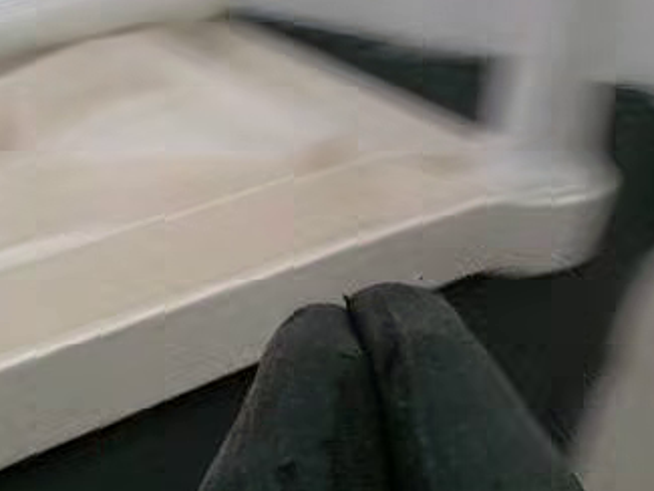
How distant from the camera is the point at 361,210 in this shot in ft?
0.824

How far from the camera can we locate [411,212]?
0.252 m

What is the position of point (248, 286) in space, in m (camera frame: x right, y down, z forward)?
(-0.021, 0.011, 0.221)

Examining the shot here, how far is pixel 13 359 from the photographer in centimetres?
19.3

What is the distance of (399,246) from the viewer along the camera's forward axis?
0.245 metres

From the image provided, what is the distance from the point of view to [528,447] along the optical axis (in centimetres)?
6.8

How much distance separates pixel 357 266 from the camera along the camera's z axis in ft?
0.779

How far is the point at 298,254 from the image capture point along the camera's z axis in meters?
0.230

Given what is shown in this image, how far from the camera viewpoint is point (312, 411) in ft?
0.230

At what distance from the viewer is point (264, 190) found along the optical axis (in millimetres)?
257

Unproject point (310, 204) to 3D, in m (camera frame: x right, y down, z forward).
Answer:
(-0.005, -0.013, 0.251)
